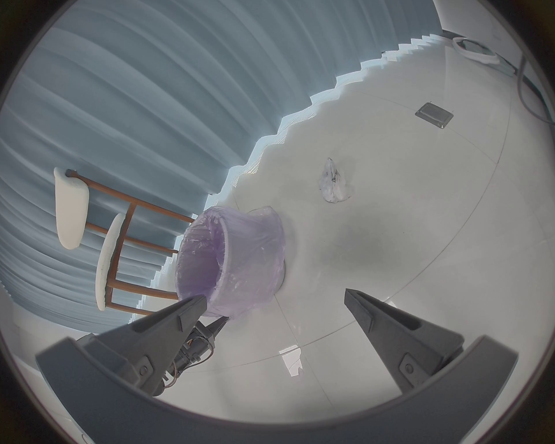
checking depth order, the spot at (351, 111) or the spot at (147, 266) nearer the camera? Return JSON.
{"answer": "spot at (351, 111)"}

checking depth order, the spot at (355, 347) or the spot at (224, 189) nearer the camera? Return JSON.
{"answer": "spot at (355, 347)"}

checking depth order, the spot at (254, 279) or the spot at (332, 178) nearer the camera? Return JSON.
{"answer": "spot at (254, 279)"}

